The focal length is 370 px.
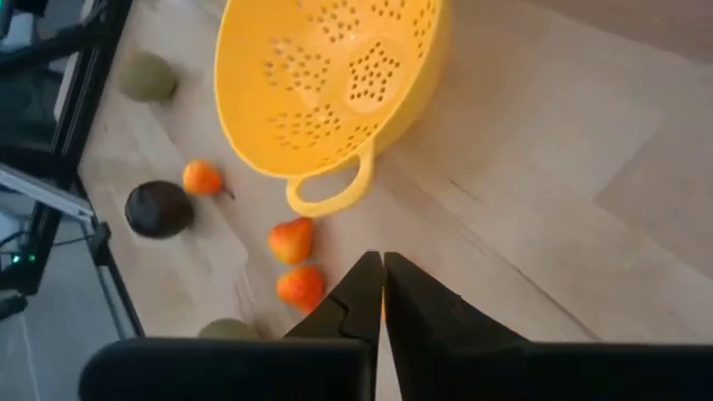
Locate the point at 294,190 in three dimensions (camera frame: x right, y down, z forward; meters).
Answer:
(-0.030, -0.005, 0.174)

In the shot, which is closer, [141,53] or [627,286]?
[627,286]

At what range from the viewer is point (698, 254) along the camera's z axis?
0.146m

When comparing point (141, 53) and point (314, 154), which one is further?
point (141, 53)

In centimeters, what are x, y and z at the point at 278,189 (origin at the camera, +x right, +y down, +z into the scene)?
(-6.2, -0.9, 29.2)

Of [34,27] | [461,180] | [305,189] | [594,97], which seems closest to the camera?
[594,97]

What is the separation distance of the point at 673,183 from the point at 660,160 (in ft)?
0.035

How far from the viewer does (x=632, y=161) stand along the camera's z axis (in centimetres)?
16.0

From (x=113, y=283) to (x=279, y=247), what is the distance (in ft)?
1.176

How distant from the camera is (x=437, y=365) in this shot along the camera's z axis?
0.229 ft

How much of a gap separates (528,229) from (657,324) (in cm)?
6.3

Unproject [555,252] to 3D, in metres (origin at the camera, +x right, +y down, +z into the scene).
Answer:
(0.096, 0.025, 0.175)

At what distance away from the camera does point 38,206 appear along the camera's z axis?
0.614 metres

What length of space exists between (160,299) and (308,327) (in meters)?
0.400

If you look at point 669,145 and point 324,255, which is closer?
point 669,145

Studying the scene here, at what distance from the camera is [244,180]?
318mm

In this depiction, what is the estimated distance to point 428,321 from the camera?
2.92 inches

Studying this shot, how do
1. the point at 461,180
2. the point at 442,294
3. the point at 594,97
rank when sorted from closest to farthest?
the point at 442,294 < the point at 594,97 < the point at 461,180

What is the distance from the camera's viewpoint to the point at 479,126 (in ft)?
0.658

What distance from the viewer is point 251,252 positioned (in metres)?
0.307

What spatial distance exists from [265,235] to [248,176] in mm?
57

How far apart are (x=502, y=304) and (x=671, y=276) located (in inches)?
2.76

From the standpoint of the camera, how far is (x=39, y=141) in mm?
553
